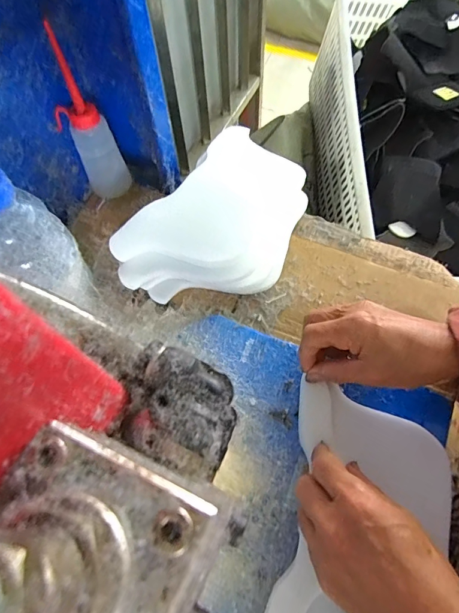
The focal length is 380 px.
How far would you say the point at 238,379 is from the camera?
15.54 inches

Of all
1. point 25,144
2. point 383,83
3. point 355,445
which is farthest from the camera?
point 383,83

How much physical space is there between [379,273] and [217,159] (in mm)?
240

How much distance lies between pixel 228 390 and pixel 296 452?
293mm

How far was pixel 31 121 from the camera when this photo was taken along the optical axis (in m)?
0.397

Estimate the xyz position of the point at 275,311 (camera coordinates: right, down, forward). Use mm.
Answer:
(51, 6, 427)

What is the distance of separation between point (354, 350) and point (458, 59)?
0.609 metres

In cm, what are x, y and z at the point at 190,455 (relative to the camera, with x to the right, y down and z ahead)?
(-0.9, 3.5, 9.1)

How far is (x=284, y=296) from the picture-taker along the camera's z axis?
1.425 feet

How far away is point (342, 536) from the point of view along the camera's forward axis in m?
0.259

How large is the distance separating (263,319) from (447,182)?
467mm

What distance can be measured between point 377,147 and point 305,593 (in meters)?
0.612

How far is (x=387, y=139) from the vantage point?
62.7 centimetres

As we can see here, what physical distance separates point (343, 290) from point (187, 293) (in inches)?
6.97

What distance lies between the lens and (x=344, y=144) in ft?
2.022

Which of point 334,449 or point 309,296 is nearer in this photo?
point 334,449

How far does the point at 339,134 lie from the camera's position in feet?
2.082

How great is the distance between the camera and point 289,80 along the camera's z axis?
1718 millimetres

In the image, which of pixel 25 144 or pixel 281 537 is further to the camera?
pixel 25 144

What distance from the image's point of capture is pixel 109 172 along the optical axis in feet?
1.590

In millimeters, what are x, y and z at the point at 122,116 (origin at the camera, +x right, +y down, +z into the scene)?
(-130, -231, 466)

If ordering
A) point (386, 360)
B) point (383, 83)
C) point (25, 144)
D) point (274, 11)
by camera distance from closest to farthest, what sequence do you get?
point (386, 360)
point (25, 144)
point (383, 83)
point (274, 11)

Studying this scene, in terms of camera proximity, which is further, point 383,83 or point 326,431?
point 383,83
